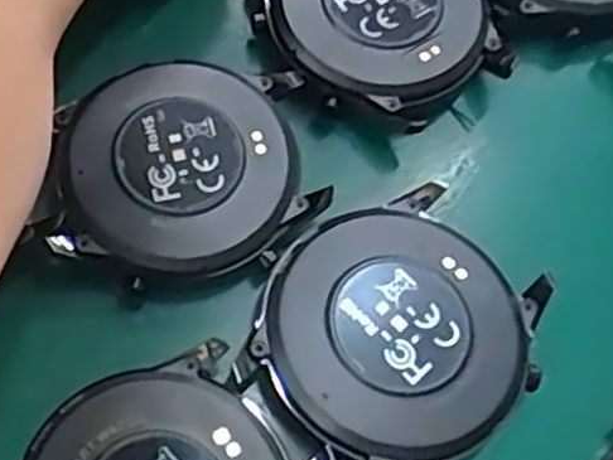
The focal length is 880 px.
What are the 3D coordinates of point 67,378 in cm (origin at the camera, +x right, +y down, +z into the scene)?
(-4.3, 2.7, 15.7)

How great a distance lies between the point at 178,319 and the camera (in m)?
0.165

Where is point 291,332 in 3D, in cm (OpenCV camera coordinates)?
(-0.3, 1.7, 15.5)

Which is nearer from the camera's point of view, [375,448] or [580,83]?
[375,448]

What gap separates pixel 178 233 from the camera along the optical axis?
15.8 cm

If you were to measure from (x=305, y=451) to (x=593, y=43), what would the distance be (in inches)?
4.40

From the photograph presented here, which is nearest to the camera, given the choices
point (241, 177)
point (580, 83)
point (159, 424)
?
point (159, 424)

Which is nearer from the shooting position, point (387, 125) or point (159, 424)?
point (159, 424)

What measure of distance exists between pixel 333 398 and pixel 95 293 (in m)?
0.046

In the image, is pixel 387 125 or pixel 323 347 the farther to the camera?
pixel 387 125

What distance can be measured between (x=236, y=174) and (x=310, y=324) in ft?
0.101

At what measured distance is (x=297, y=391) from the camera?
15.2 centimetres

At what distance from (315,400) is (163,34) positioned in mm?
86

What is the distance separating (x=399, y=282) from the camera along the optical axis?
160mm

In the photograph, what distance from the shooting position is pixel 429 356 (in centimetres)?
15.6

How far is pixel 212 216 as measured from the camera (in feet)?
0.528

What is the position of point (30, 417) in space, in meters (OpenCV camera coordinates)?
(-0.048, 0.033, 0.152)

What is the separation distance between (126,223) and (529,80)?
0.097 m

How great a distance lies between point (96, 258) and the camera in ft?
0.512

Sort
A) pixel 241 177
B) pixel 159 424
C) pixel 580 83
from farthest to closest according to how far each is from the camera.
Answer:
1. pixel 580 83
2. pixel 241 177
3. pixel 159 424

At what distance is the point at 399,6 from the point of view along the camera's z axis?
184 mm

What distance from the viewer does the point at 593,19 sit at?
0.199 meters
